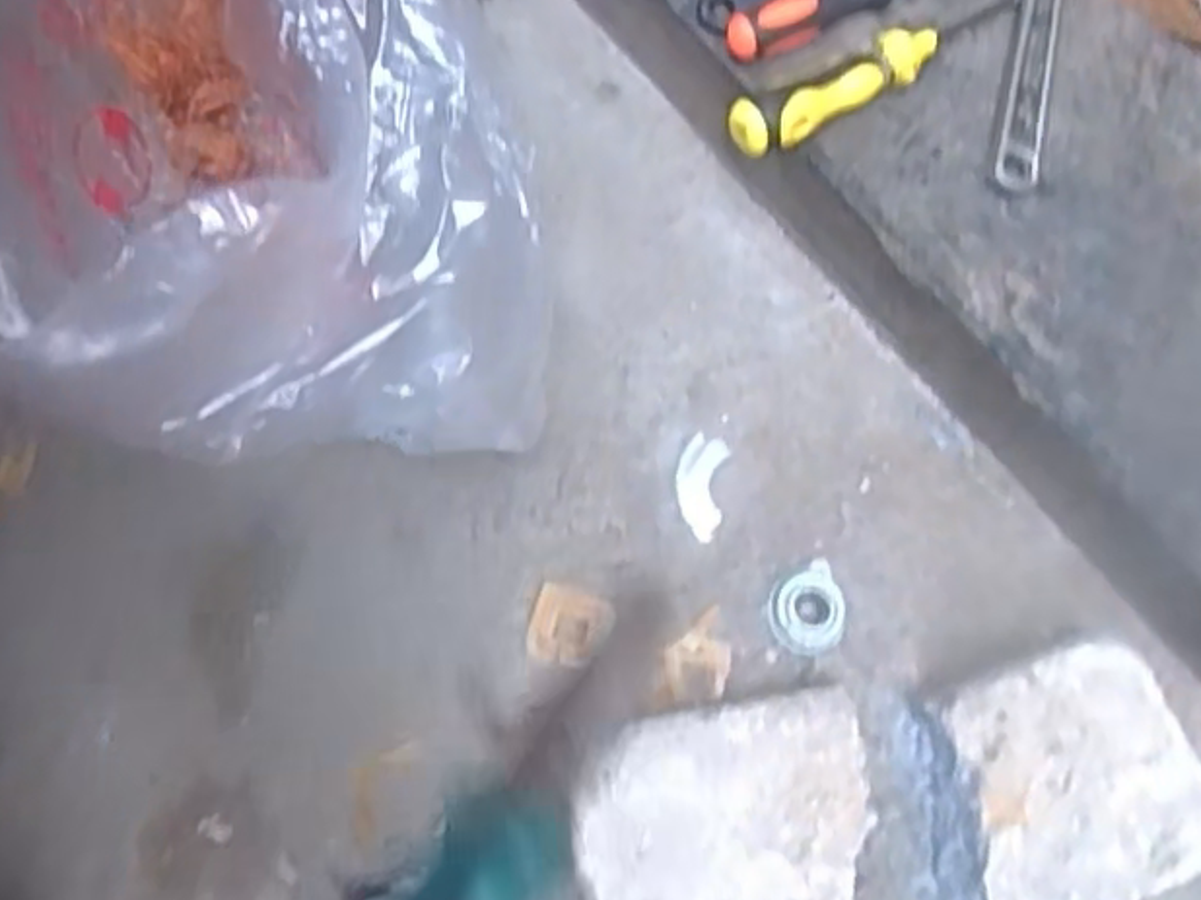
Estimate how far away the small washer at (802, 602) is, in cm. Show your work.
Endpoints: (813, 559), (813, 657)
Actual size: about 5.0 cm
Size in the image = 657 - 559 = 98 px
Focal length: about 1120 px
Distance = focal length * actual size / size in the image = 1120 * 5.0 / 98 = 57.1 cm
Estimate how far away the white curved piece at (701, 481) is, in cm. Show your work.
Endpoints: (708, 435), (696, 541)
Actual size: about 5.7 cm
Size in the image = sqrt((708 - 696)^2 + (541 - 435)^2) = 107 px
Distance = focal length * actual size / size in the image = 1120 * 5.7 / 107 = 59.7 cm
